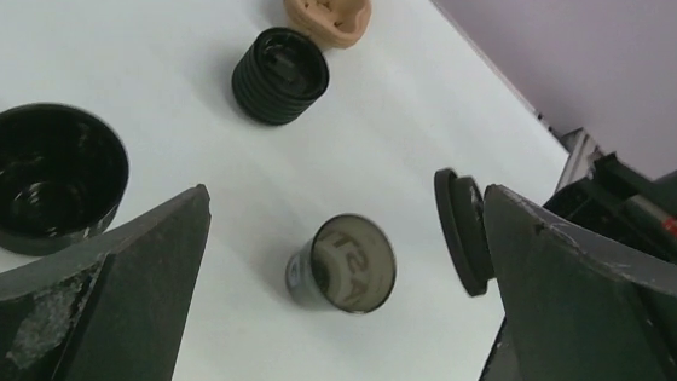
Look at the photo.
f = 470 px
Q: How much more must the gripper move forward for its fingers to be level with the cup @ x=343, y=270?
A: 13.1 cm
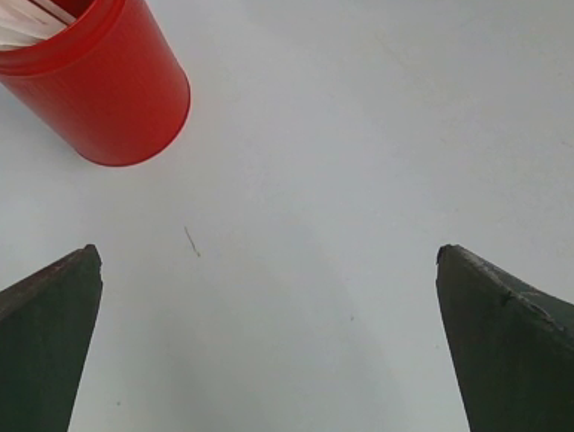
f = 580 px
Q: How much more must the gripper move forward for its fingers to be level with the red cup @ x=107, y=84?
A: 19.6 cm
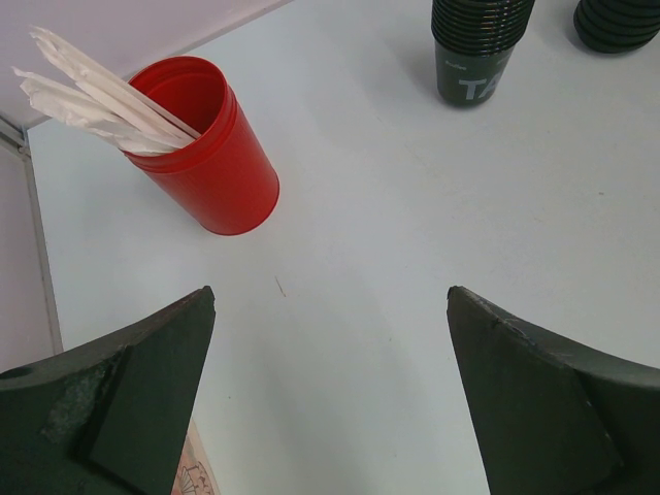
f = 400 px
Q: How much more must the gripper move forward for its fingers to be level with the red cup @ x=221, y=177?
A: 19.7 cm
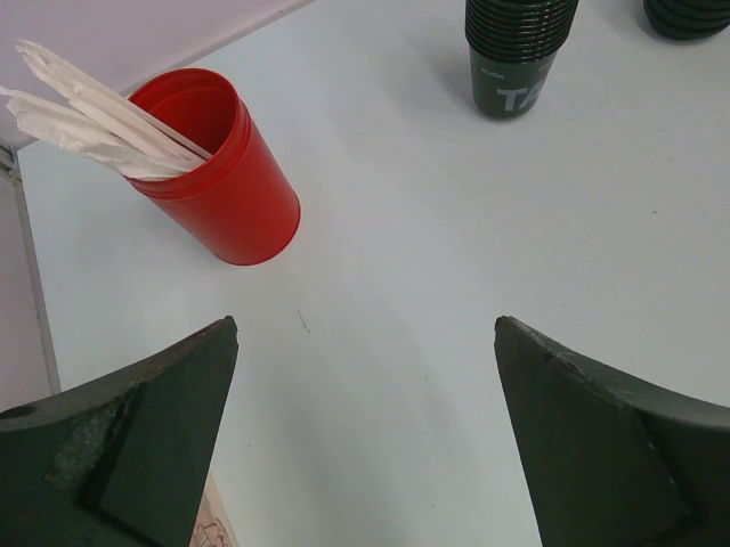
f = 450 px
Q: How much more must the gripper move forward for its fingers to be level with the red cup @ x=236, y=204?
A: 19.3 cm
